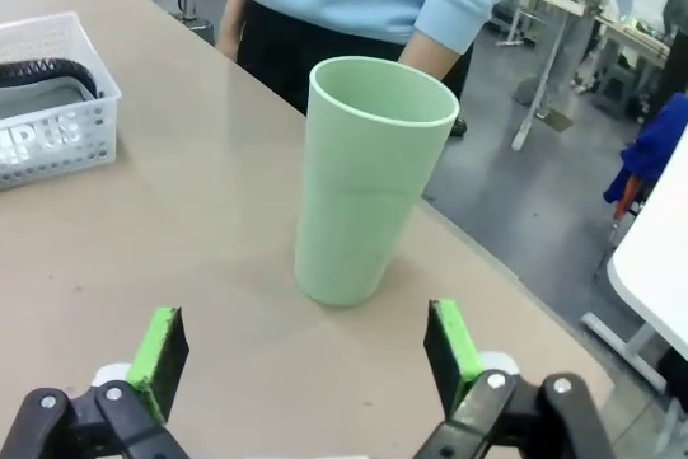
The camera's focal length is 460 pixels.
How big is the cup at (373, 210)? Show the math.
Physical size ≈ 16.5 cm
Opposite edges: (366, 297), (386, 61)
Size in pixels = √((386 - 366)² + (297 - 61)²) = 237 px
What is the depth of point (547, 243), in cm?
171.5
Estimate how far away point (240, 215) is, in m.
0.387
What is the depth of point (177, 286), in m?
0.316
